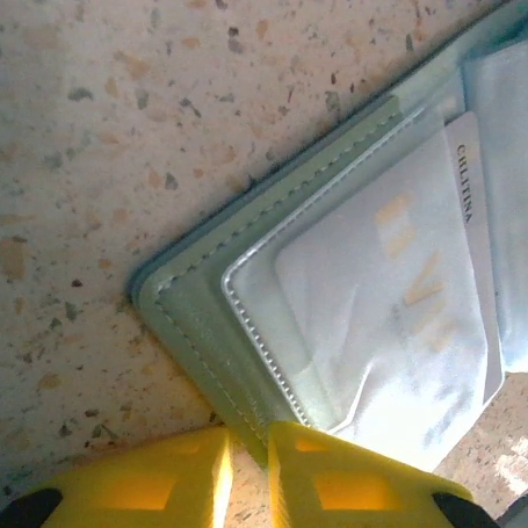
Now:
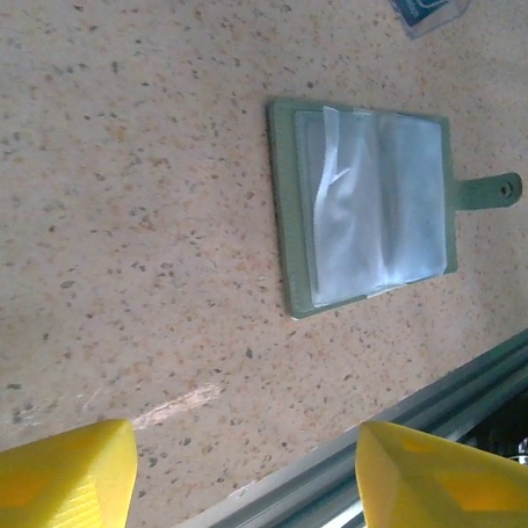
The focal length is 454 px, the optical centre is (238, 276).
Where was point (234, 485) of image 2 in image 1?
out of view
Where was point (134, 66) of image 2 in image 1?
[36, 41]
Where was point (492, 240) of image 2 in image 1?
out of view
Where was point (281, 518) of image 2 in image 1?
out of view
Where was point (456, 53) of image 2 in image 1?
out of view
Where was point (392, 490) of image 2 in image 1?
on the gripper
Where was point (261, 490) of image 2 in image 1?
out of view
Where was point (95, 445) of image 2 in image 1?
on the gripper
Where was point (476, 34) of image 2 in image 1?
out of view
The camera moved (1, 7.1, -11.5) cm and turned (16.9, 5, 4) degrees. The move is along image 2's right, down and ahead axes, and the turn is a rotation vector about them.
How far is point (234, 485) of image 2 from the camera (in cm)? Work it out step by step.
Match in image 1: out of view, so can't triangulate
Depth by eye: about 20.9 cm
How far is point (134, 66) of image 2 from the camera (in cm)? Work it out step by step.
Match in image 1: (36, 41)
Lens distortion: small
Corrected for the turn = (36, 41) rotated by (-16.9, -5, -4) degrees = (-2, 201)
Disparity in x = -2 - 134 = -136 px
Pixels from centre = -2 - 238 = -240 px
Depth = (focal length * move right - pixels from centre * move ahead) / disparity = (454 * 1 - (-240) * (-11.5)) / (-136) = (454 - 2760) / (-136) = -2306 / (-136) = 17.0 cm
